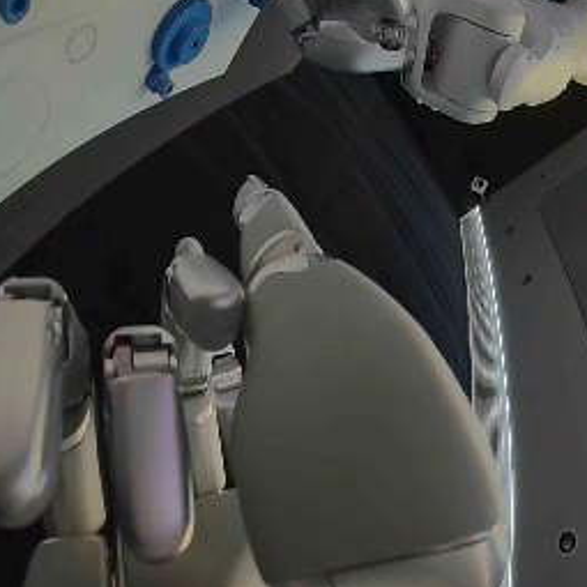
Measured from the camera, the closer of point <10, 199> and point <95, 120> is point <10, 199>.
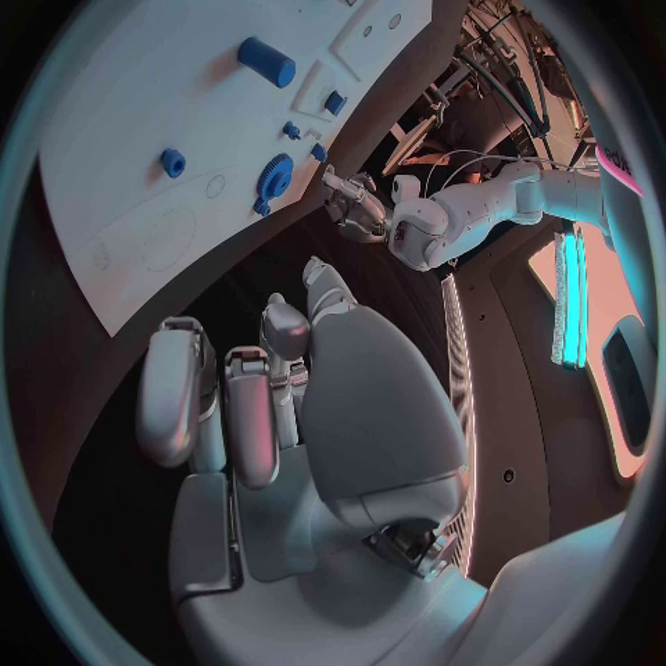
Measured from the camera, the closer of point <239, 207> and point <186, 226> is point <186, 226>.
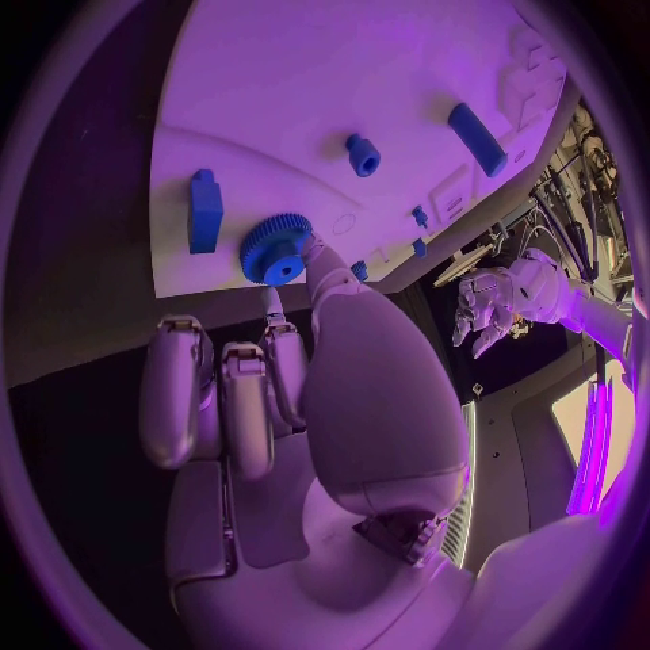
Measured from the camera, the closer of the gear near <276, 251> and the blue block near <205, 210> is the blue block.
